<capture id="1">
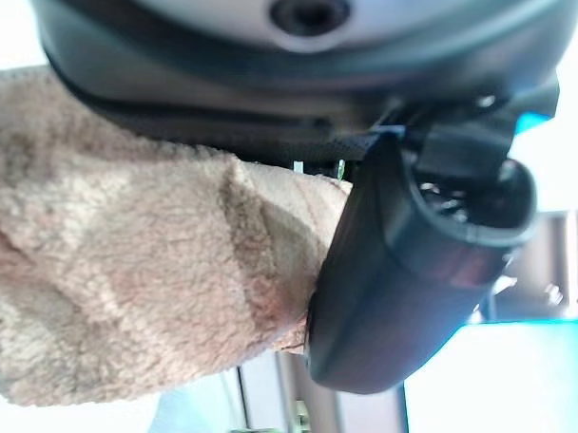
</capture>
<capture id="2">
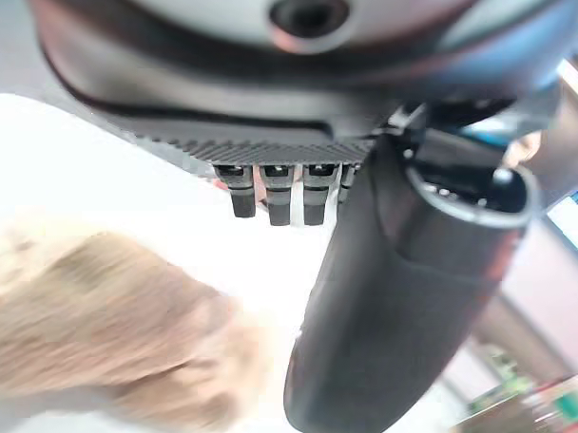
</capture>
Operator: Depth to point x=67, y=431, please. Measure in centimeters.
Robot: 11.4
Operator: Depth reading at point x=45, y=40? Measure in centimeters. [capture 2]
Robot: 4.5
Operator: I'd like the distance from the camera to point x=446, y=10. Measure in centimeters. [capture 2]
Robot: 3.9
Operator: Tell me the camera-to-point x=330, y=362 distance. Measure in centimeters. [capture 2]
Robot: 6.9
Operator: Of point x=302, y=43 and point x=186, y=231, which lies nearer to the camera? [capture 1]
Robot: point x=302, y=43
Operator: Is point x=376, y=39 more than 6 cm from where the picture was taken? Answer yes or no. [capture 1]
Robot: no
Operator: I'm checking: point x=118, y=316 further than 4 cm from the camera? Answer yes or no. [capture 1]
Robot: yes
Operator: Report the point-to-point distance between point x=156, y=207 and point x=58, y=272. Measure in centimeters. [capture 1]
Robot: 2.2
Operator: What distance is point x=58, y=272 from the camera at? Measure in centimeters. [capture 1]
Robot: 5.8
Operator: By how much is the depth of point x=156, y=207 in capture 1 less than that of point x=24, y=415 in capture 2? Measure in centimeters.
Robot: 4.4
